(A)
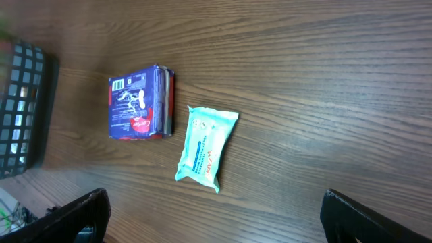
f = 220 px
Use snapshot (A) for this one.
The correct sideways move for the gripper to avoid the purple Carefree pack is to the right.
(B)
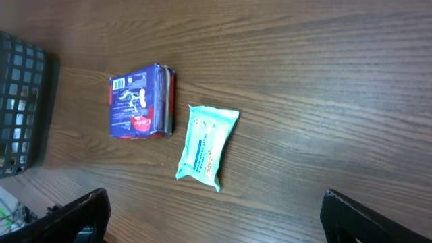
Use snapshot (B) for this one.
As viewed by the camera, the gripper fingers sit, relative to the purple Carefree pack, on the right.
